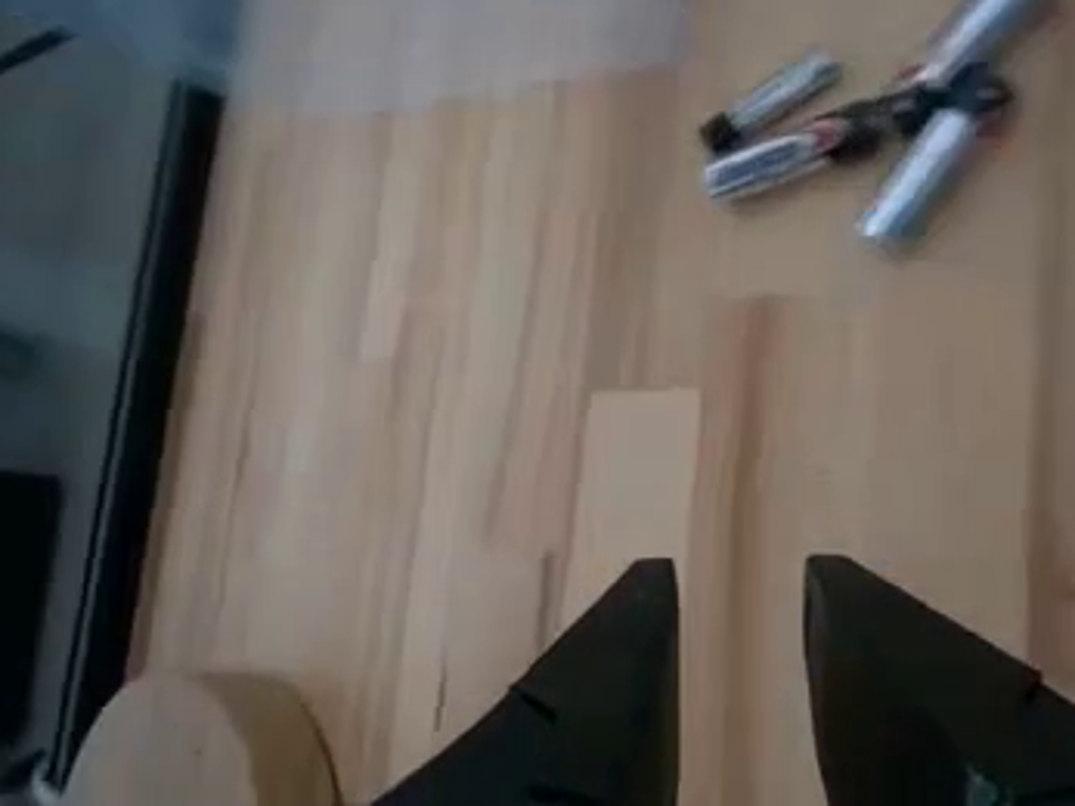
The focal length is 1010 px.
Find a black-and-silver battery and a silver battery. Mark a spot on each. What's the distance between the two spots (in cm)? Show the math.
Black-and-silver battery: at (810, 75), depth ~ 28.2 cm
Silver battery: at (955, 131), depth ~ 24.8 cm
Gap in the image plane ~ 4.0 cm
Depth gap = 28.2 - 24.8 = 3.4 cm
Straight-line distance = sqrt(gap in the image plane**2 + depth gap**2) = sqrt(4.0**2 + 3.4**2) = 5.2 cm
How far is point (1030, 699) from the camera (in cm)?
7.2
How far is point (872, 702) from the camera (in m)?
0.081
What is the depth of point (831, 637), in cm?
9.1
